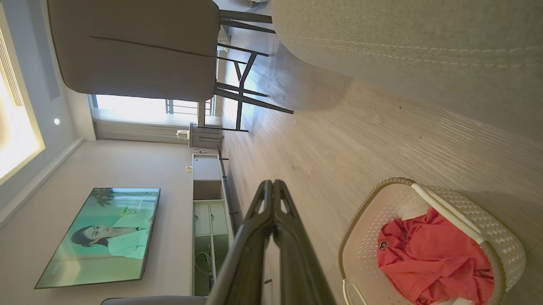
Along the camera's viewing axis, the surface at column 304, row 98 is 100.1 centimeters out.
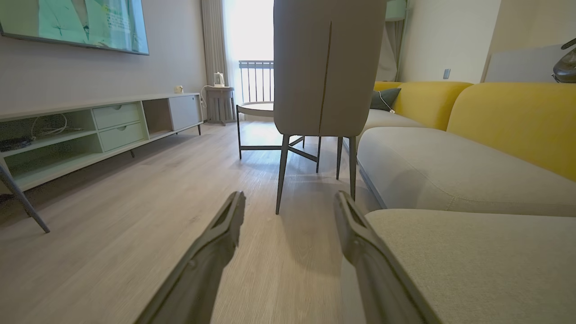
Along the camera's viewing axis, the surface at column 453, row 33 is 210.1 centimeters out.
